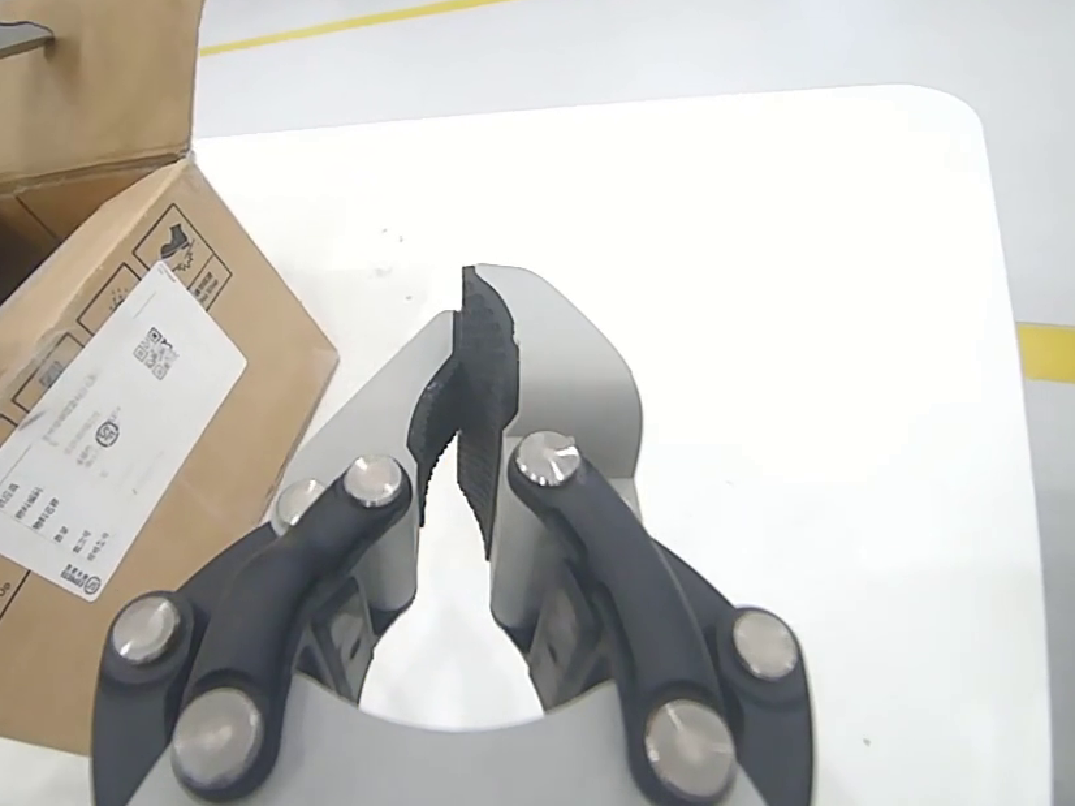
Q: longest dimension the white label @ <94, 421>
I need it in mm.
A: 124 millimeters.
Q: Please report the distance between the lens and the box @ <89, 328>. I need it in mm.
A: 244 millimeters.
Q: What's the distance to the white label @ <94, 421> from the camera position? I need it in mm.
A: 244 millimeters.
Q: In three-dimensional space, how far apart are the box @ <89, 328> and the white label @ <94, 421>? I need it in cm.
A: 3.7 centimeters.
